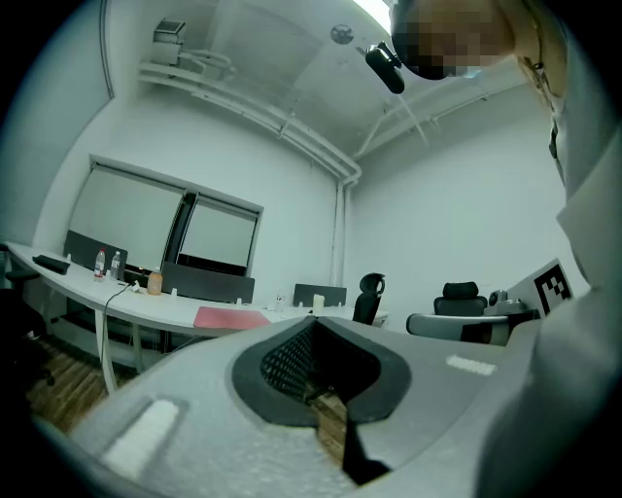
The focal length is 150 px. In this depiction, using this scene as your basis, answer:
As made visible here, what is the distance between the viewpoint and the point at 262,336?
0.241ft

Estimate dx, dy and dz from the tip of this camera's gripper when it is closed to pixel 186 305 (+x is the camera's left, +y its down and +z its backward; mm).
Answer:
(819, 334, -627)

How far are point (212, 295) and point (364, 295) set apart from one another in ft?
3.850

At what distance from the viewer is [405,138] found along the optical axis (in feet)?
5.853

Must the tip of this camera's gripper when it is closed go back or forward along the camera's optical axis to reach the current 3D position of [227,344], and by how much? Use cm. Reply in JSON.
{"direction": "back", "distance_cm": 5.1}

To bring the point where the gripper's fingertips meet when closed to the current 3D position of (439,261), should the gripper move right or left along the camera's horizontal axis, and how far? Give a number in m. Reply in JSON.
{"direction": "right", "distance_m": 1.306}

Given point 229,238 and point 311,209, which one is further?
point 311,209

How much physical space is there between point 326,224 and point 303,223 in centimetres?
37.5

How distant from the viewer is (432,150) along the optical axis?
4.686 ft

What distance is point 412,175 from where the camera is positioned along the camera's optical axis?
1.626 metres

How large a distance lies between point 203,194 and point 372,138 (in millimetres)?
2578

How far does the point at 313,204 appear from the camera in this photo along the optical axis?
191.0 cm

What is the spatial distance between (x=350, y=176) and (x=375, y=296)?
5.982ft

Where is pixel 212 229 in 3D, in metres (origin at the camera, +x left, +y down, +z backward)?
(0.998, -0.171, -1.306)

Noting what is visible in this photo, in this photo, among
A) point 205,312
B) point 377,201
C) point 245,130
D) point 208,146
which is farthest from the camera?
point 377,201

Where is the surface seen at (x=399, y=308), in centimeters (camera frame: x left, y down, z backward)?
(-97.3, 69.4, -140.6)

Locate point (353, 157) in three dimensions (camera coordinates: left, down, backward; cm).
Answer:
(-65.7, -141.0, -206.9)

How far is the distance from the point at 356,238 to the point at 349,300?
87.4cm

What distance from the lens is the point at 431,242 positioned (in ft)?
4.361

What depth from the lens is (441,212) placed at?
4.211 feet

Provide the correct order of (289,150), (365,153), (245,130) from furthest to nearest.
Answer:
(365,153), (289,150), (245,130)

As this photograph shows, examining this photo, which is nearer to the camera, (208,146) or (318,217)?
(208,146)

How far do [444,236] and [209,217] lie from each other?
243.6 cm

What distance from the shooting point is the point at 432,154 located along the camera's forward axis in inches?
56.21

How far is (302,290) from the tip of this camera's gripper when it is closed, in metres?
1.448

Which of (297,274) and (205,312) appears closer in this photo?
(205,312)

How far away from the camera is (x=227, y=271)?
4.451 ft
